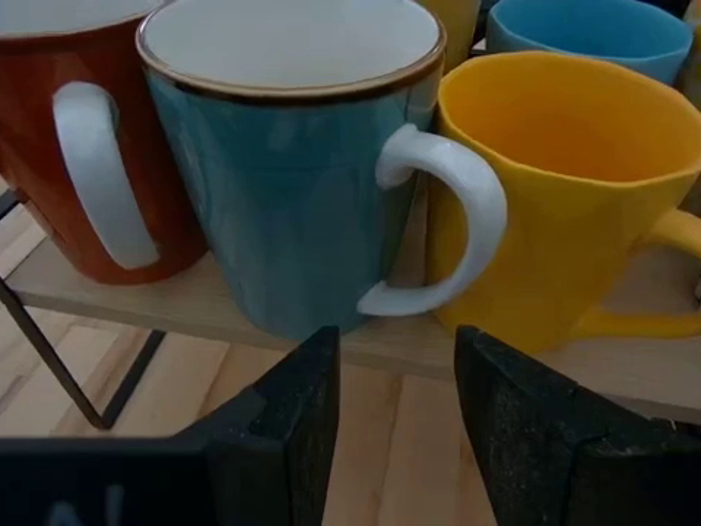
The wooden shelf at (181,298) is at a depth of 22.4 cm.
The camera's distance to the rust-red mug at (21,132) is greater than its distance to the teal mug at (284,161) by 2.8 cm.
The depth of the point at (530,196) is 12.9 cm.
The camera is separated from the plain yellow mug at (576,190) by 12.4 cm.
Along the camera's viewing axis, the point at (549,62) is 18.0 cm out.
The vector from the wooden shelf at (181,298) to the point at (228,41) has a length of 12.3 cm.
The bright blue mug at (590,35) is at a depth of 23.3 cm.
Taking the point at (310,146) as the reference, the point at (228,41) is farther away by 2.0 cm.
